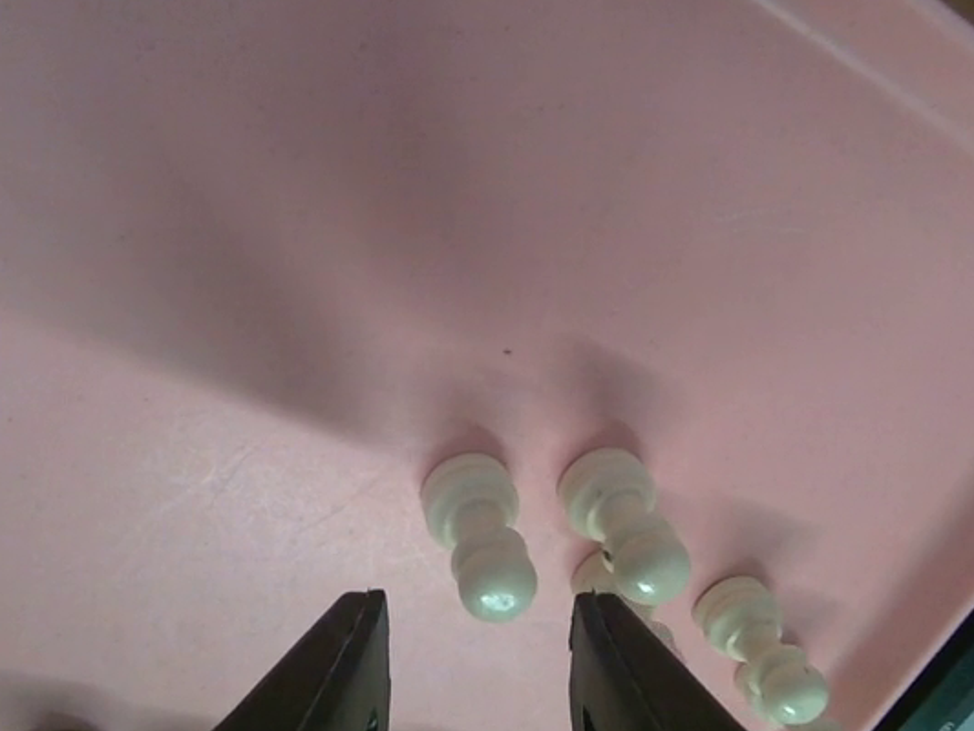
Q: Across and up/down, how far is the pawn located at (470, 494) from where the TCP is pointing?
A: I'd say 2 millimeters to the left and 6 millimeters up.
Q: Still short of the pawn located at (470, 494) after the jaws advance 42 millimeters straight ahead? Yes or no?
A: No
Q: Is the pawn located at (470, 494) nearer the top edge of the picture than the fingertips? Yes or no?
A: Yes.
